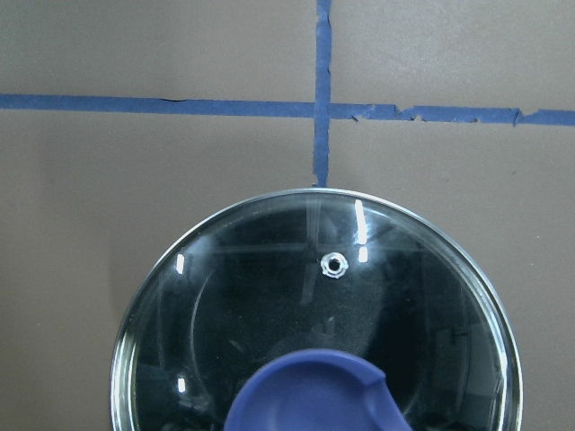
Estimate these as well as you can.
- Estimate the distance from the camera to the spot at (244, 109).
- 27.2 centimetres.
- camera to the spot at (351, 92) distance pls
- 27.1 centimetres.
- I'd like to know the distance between the spot at (51, 136) and the spot at (244, 109).
- 12.8 centimetres.
- What's the as-the-crow-flies distance from the spot at (480, 162) to the spot at (401, 82)?
- 7.3 centimetres.
- How far does the spot at (79, 405) lie from the point of view of this shot?
- 27.0 centimetres.
- Are the camera and the spot at (480, 162) more than 10 centimetres apart?
- Yes.
- How far off is the spot at (401, 82) from whoever took this picture?
- 27.1 centimetres.
- From the camera, how far is the spot at (51, 136)?
- 27.3 centimetres.
